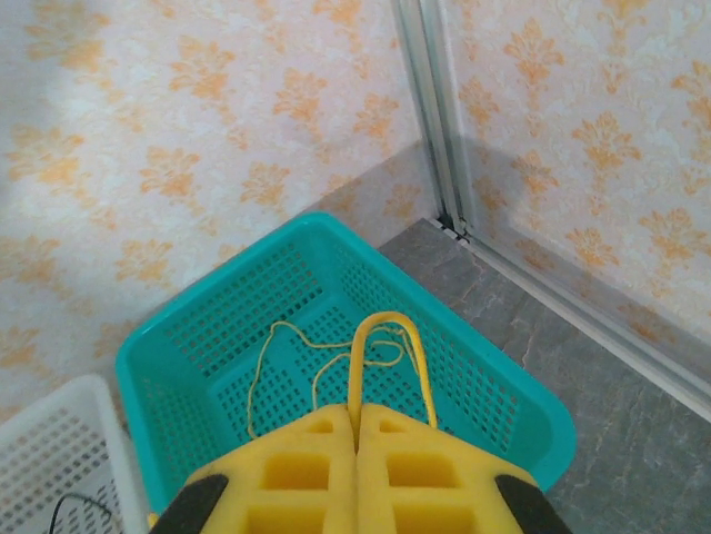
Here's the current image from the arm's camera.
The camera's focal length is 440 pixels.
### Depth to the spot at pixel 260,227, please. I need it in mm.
476 millimetres from the camera.

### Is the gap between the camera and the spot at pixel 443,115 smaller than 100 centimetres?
Yep

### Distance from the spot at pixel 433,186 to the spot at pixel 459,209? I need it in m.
Best guess: 0.046 metres.

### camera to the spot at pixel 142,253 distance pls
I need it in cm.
That's 42.1 centimetres.

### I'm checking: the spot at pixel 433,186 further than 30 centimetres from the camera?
Yep

